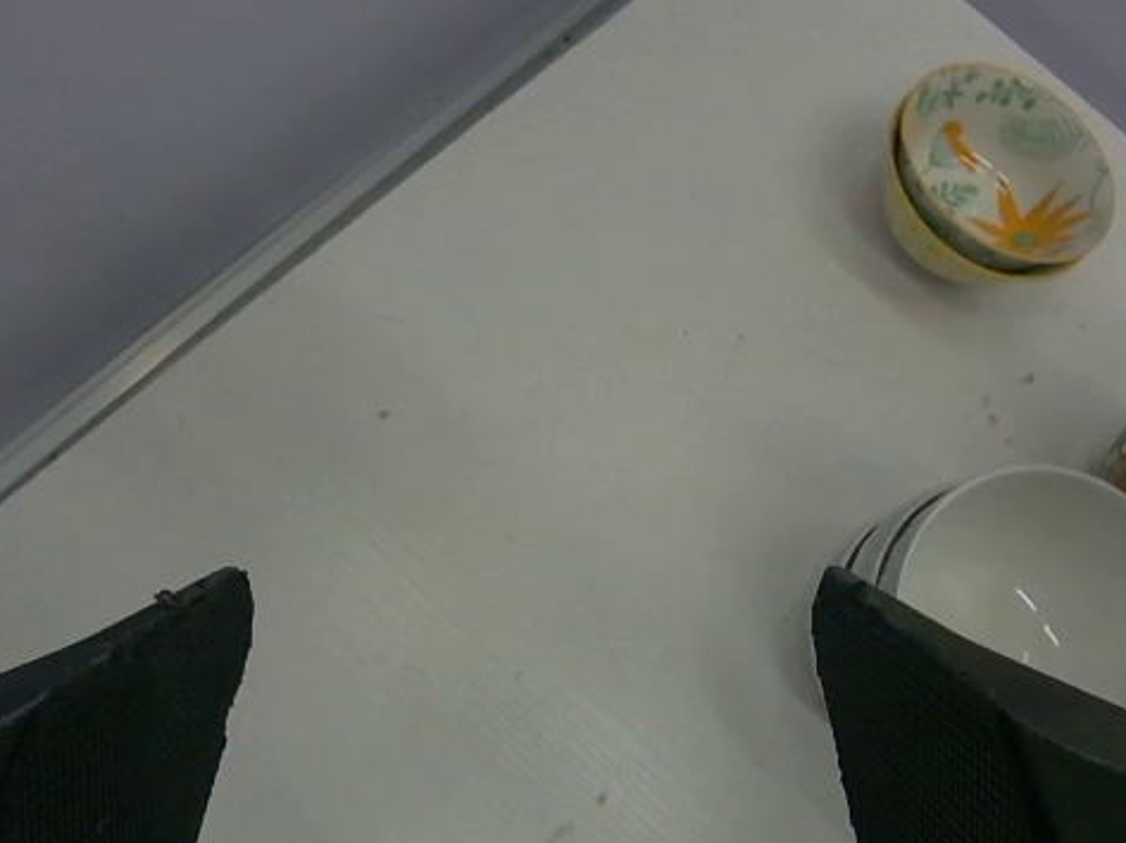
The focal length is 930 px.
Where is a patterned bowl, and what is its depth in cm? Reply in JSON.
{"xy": [1010, 165], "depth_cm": 51.6}
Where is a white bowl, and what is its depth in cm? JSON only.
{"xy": [1036, 560], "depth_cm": 38.0}
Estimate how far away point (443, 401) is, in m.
0.428
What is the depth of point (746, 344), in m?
0.471
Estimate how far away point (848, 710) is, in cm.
13.1
